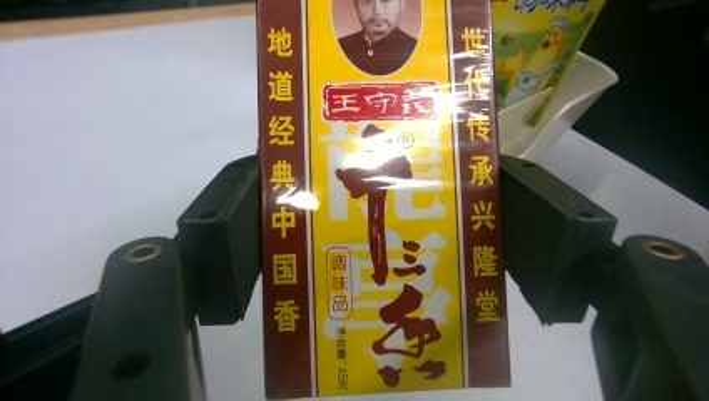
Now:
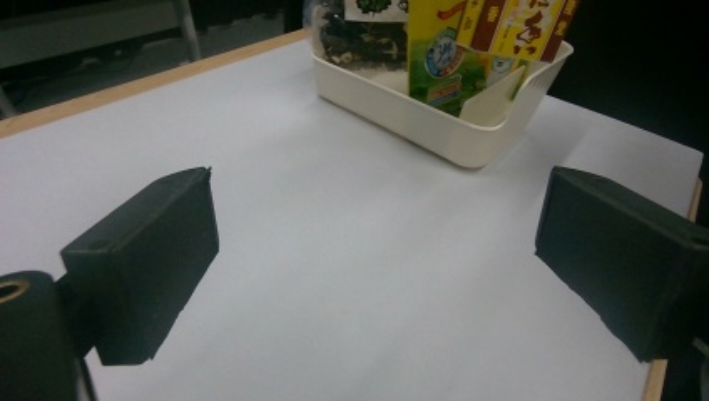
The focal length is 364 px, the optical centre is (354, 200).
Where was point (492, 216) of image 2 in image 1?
hidden
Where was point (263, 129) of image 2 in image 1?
[224, 107]
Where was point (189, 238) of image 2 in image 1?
on the gripper
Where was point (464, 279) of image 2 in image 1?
hidden
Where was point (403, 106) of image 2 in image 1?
hidden
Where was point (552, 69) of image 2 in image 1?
[589, 99]
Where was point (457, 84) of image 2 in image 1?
hidden
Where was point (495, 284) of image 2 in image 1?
hidden
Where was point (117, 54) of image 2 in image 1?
out of view
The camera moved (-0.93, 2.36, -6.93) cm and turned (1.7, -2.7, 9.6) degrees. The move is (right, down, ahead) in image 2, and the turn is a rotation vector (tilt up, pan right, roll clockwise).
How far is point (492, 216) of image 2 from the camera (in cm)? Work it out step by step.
In image 1: hidden, so can't triangulate
Depth by eye ≈ 30.1 cm
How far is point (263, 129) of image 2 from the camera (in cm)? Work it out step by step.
In image 1: (224, 107)
Lens distortion: small
Corrected for the turn = (224, 107) rotated by (-1.7, 2.7, -9.6) degrees = (231, 141)
Shift in x = 231 - 263 = -32 px
Pixels from centre = 231 - 354 = -123 px
Depth = (focal length × move right - pixels from centre × move ahead) / shift = (364 × (-0.93) - (-123) × (-6.93)) / (-32) = (-338.52 - 852.39) / (-32) = -1190.91 / (-32) = 37.2 cm
